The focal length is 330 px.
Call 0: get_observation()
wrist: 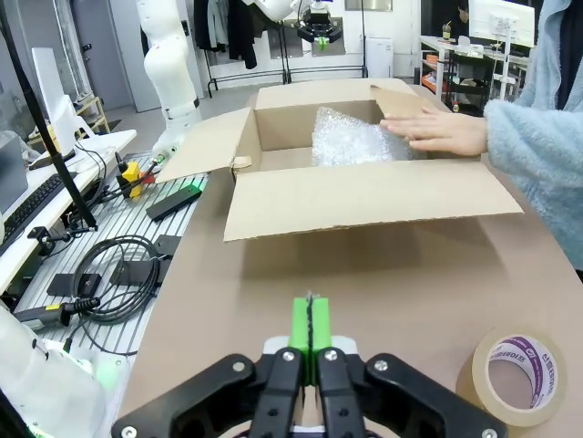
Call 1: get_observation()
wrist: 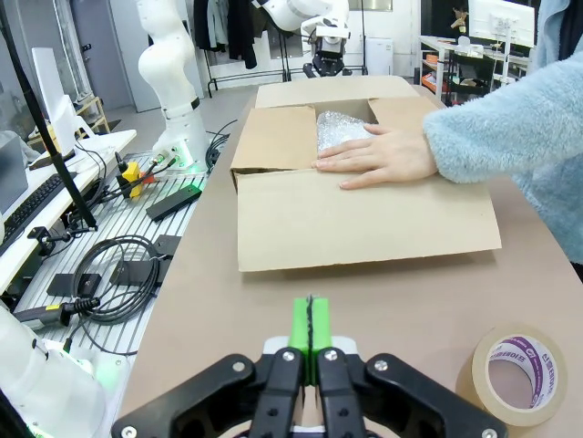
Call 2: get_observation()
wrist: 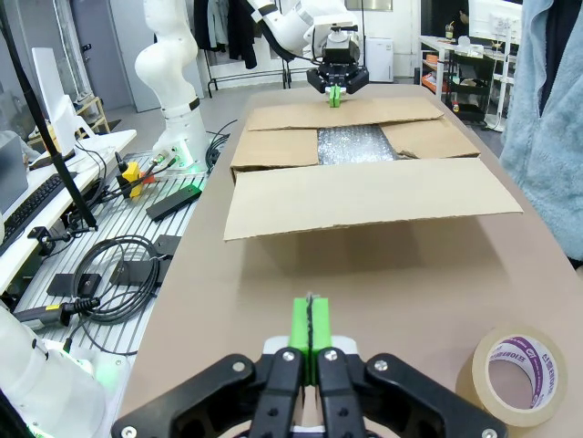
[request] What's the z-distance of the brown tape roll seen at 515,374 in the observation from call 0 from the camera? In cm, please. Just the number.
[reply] 26.3
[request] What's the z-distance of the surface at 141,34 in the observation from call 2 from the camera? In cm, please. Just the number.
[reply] 326.3
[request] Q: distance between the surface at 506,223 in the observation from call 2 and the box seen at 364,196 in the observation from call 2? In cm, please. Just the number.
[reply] 27.1
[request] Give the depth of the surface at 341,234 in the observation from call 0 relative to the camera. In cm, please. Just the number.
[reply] 46.3
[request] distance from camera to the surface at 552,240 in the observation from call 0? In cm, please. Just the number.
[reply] 39.3
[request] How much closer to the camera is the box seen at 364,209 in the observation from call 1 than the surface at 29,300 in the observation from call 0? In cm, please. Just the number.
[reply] 21.5
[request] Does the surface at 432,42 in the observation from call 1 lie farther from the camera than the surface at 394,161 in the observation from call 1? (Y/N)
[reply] Y.
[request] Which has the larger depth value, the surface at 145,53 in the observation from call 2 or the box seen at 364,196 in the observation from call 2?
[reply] surface at 145,53 in the observation from call 2
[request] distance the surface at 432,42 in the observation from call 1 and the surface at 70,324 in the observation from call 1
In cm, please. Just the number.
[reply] 350.2
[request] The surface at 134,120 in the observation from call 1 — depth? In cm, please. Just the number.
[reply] 372.1
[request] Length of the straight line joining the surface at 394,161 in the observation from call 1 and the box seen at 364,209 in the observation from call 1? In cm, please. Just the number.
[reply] 7.1
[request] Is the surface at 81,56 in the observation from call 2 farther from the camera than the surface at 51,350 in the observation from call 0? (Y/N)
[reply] Y.
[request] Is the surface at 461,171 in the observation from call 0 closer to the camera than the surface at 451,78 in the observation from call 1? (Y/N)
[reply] Y.
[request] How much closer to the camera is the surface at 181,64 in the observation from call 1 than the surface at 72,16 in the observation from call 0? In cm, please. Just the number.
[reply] 268.2
